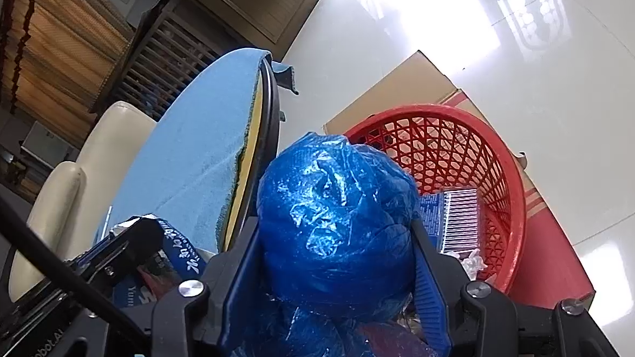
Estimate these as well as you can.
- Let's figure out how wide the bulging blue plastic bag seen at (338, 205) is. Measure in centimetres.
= 4.9
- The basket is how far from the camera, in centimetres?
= 31.7
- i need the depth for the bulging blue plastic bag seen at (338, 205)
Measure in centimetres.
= 9.9
